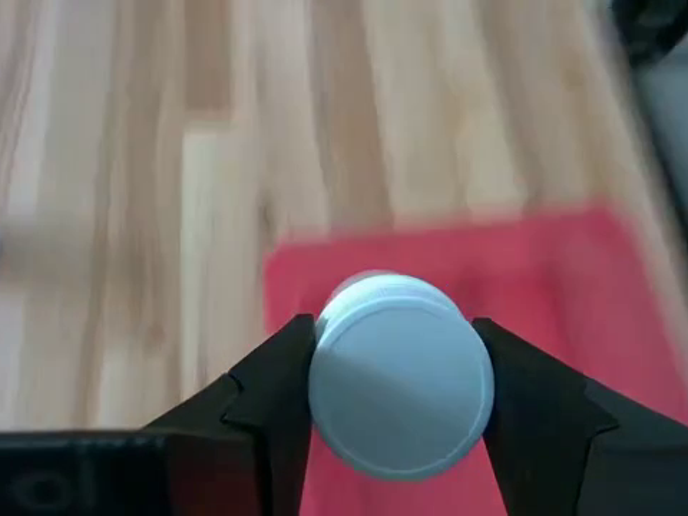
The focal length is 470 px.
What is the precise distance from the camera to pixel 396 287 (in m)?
0.09

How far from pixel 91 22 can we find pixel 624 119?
385mm

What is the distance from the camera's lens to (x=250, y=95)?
1.040 feet

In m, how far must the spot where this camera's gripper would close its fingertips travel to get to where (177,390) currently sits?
0.19

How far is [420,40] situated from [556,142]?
0.12 m

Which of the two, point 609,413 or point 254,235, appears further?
point 254,235

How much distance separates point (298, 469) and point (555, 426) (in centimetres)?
4.6

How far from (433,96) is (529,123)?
70 millimetres

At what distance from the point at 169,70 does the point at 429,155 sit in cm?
18.6

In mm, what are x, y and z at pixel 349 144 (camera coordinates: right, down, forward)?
(4, -76, 309)

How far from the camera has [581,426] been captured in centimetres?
6.1

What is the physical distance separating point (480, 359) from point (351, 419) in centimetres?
2.6

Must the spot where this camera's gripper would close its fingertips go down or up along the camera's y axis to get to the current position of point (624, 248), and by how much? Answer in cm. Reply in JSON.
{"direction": "up", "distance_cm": 2.5}

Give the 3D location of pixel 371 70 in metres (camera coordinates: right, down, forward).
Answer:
(0.020, -0.132, 0.328)

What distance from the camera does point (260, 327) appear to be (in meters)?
0.27

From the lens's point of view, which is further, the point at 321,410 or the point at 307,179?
the point at 307,179

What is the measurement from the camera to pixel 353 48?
0.33 meters

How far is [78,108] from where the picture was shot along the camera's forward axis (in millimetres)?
307

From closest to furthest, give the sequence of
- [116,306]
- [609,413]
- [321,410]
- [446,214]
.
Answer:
[609,413]
[321,410]
[116,306]
[446,214]

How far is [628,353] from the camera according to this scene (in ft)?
0.77

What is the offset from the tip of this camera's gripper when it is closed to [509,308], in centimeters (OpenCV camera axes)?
(8.7, 1.1, 16.9)

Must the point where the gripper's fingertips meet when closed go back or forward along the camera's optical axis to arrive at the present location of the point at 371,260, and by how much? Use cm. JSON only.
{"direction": "forward", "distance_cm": 11.1}

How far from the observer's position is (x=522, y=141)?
317 mm

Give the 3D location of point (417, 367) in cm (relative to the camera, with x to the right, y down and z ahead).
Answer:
(1.4, 2.0, 8.5)

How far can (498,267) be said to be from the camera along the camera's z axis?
0.28 meters

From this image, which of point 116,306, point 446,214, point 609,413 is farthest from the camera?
point 446,214

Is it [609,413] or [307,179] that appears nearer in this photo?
[609,413]
